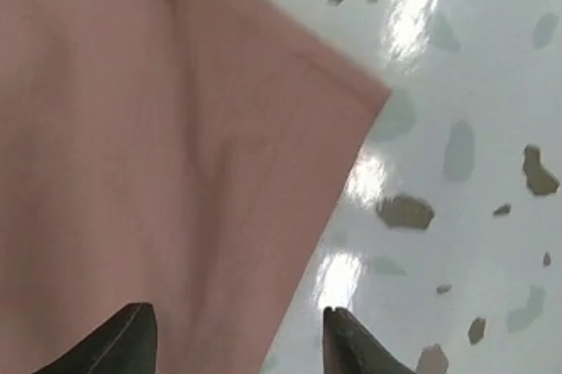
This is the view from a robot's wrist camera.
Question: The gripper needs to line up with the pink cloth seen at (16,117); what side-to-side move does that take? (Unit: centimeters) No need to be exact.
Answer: Left by 7 cm.

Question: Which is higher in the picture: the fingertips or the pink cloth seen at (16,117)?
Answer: The pink cloth seen at (16,117).

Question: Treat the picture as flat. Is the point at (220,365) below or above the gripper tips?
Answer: Below.

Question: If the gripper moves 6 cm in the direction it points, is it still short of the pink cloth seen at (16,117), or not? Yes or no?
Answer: Yes.

